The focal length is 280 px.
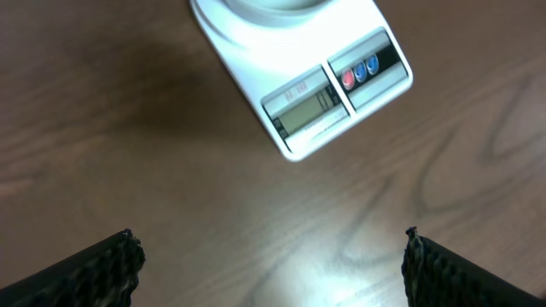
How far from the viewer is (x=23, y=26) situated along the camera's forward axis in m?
0.25

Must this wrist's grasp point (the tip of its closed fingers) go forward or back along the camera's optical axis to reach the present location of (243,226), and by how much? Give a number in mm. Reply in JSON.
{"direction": "forward", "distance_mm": 161}

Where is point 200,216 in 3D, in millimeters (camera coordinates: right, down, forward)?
(-69, 57, 253)

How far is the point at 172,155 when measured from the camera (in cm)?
25.4

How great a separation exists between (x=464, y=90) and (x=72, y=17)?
393 millimetres

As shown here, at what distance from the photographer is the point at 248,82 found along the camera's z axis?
0.24 meters

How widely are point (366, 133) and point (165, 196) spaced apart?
0.656 ft

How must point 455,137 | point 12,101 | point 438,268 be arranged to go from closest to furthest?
point 438,268, point 12,101, point 455,137

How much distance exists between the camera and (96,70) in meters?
0.25

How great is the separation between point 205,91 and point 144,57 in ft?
0.21

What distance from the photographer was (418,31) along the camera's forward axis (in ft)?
0.95

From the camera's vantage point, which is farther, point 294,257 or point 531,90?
point 531,90

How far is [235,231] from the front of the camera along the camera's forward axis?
255mm

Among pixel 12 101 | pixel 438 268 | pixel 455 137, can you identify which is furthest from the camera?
pixel 455 137

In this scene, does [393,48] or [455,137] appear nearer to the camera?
[393,48]

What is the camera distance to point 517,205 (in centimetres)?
28.8

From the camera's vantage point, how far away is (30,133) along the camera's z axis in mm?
242

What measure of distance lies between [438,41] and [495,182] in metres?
0.16

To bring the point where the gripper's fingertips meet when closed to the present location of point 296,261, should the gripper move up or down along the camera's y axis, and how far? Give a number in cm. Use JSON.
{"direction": "down", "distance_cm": 6.7}

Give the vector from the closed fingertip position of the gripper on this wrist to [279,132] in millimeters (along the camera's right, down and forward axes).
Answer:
(5, -53, 152)

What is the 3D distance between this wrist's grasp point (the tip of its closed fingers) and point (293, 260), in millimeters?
178

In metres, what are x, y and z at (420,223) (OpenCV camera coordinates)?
(0.145, 0.070, 0.275)

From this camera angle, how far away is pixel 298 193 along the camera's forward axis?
0.26 meters

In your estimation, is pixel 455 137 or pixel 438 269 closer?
pixel 438 269

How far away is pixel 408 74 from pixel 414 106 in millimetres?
35

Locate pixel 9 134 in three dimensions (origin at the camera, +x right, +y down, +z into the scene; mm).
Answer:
(-232, -17, 240)

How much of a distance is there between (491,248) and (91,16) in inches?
17.84
